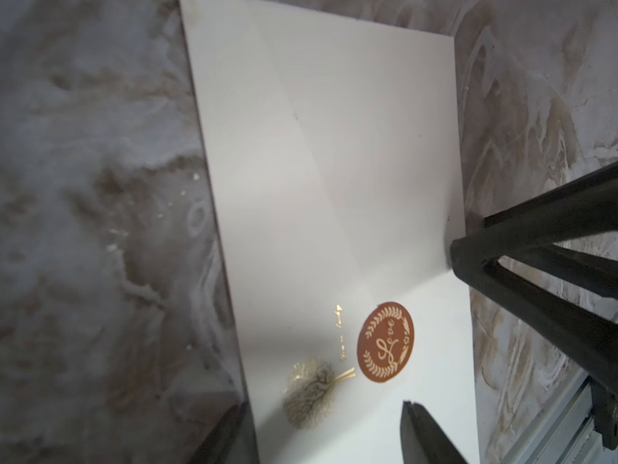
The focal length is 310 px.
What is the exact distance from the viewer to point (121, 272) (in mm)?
81

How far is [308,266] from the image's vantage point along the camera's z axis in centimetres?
10.5

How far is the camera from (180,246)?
8.7 centimetres

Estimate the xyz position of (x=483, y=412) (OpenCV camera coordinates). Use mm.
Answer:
(93, 90, 155)

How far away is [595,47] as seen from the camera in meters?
0.199

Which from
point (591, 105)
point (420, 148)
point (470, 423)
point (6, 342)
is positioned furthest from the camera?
point (591, 105)

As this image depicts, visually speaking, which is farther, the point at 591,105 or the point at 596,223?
the point at 591,105

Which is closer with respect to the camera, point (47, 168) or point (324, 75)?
point (47, 168)

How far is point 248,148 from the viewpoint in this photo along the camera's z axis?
0.095m

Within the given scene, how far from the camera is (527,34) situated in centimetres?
16.2

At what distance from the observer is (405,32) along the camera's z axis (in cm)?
12.3

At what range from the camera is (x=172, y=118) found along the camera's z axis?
3.39 inches

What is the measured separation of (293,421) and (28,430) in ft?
0.227

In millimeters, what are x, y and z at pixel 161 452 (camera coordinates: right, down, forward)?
(-40, 57, 86)

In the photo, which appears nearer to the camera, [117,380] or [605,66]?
[117,380]

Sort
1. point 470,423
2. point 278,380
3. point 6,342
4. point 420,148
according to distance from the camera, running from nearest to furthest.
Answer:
1. point 6,342
2. point 278,380
3. point 420,148
4. point 470,423

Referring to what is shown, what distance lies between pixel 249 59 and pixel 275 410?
103 millimetres

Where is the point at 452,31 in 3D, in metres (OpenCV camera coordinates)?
(0.064, -0.082, 0.135)

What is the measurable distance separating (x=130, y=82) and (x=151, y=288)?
4.9 centimetres

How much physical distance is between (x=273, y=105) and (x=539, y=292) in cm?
11.1

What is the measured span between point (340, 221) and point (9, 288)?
3.46 inches

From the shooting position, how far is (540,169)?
17.2cm

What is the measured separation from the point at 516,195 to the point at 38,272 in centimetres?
19.7
